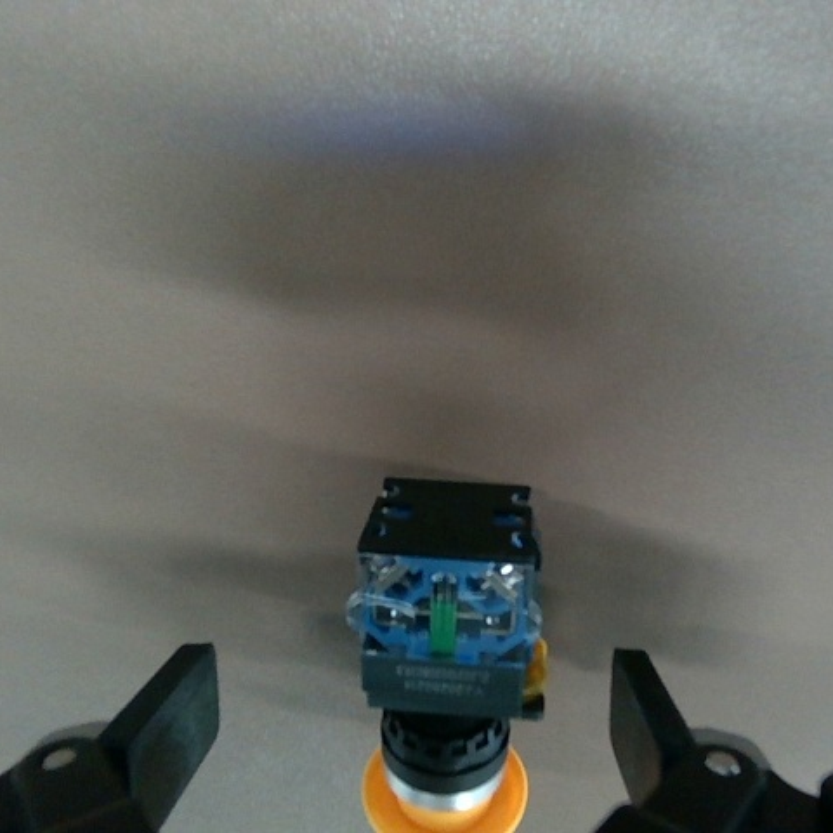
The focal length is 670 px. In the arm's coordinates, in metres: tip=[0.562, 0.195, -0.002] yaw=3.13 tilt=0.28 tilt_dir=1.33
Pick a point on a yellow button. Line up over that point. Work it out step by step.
Yellow button: pixel (448, 669)
Spot straight below the gripper: (420, 663)
Gap right in the picture ~ 0.010 m
Gap up in the picture ~ 0.023 m
Picture right, in the arm's axes = (cos(yaw), sin(yaw)) = (cos(3.13), sin(3.13)) = (-1.000, 0.012)
Picture up, in the arm's axes = (-sin(yaw), cos(yaw)) = (-0.012, -1.000)
Move = gap right * picture right + gap up * picture up = 0.010 * (-1.000, 0.012) + 0.023 * (-0.012, -1.000) = (-0.010, -0.023) m
New position = tip + move = (0.562, 0.195) + (-0.010, -0.023) = (0.552, 0.172) m
Length of the move = sqrt((-0.010)**2 + (-0.023)**2) = 0.025 m
Lined up already (within 0.02 m)? 0.025 >= 0.02, so no
